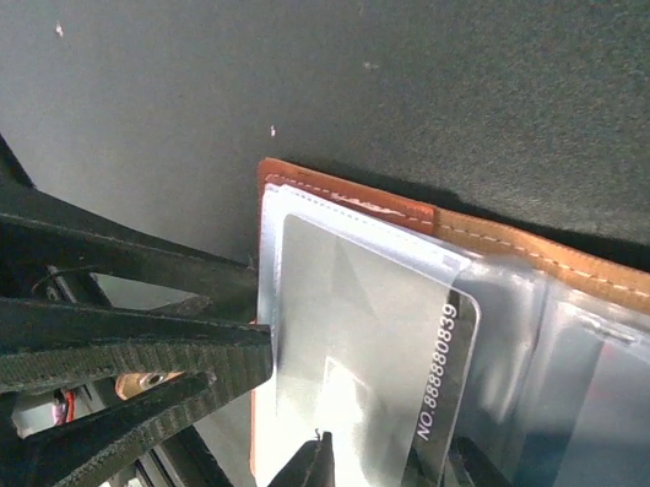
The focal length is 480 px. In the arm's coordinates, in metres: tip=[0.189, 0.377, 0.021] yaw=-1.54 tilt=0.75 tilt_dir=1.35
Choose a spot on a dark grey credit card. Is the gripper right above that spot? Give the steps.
Dark grey credit card: pixel (379, 319)
Where the gripper would land: (387, 463)
Gap right in the image ≈ -0.003 m
Gap up in the image ≈ 0.029 m
Image right, in the arm's axes = (cos(yaw), sin(yaw)) = (cos(-1.54), sin(-1.54)) = (0.031, -1.000)
Image up, in the arm's axes = (-sin(yaw), cos(yaw)) = (1.000, 0.031)
Move = gap right × image right + gap up × image up = -0.003 × (0.031, -1.000) + 0.029 × (1.000, 0.031) = (0.029, 0.004) m
Target = tip + move = (0.189, 0.377) + (0.029, 0.004) = (0.218, 0.381) m
Length of the move = √(0.029² + 0.004²) = 0.029 m
Lined up (within 0.02 m)? 0.029 ≥ 0.02, so no
